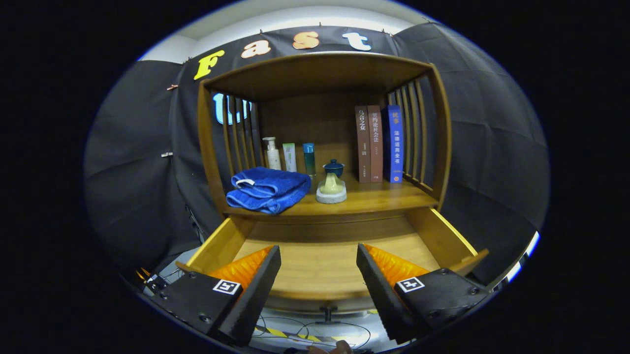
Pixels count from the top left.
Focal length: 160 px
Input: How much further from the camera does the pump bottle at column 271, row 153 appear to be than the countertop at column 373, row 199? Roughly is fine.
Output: roughly 18cm
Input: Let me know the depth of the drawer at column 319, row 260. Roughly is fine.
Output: roughly 32cm
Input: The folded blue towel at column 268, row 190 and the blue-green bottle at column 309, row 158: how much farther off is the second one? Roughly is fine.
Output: roughly 19cm
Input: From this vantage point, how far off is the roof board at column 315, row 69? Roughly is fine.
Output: roughly 29cm
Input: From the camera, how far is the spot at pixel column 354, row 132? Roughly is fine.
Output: roughly 59cm
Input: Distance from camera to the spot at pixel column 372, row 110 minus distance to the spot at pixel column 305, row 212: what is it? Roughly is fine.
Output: roughly 8cm
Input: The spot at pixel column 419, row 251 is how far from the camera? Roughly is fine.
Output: roughly 29cm
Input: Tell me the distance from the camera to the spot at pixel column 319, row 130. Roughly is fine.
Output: roughly 60cm
